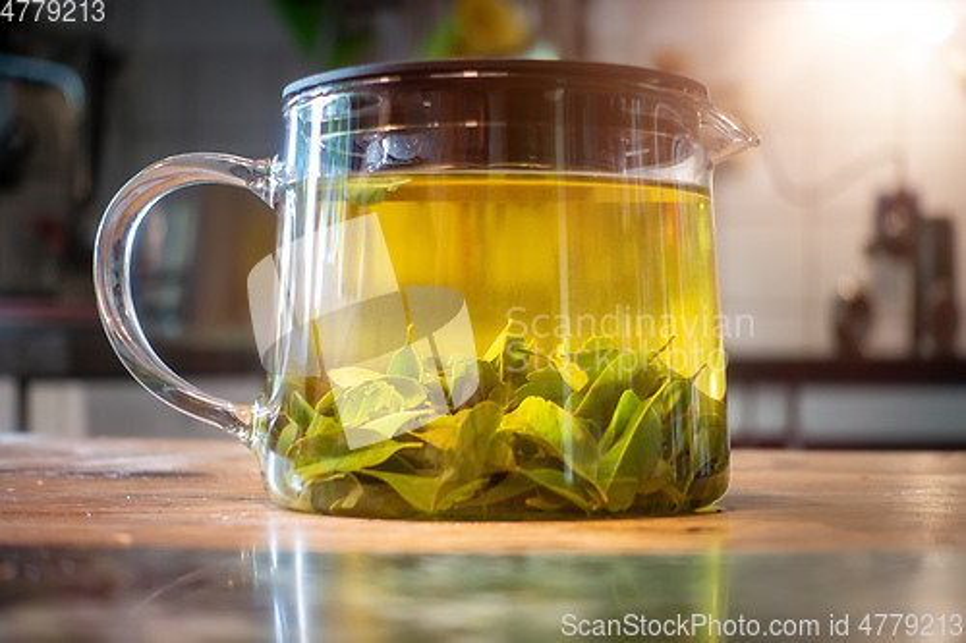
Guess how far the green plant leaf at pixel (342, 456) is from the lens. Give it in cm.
roughly 47.6 cm
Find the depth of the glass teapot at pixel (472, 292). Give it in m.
roughly 0.476 m
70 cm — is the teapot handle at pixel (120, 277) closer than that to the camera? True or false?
true
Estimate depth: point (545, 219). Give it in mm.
roughly 478 mm
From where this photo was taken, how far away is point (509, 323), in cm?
roughly 47.5 cm
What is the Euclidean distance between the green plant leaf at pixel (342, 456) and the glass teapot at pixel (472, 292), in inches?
roughly 2.2 in
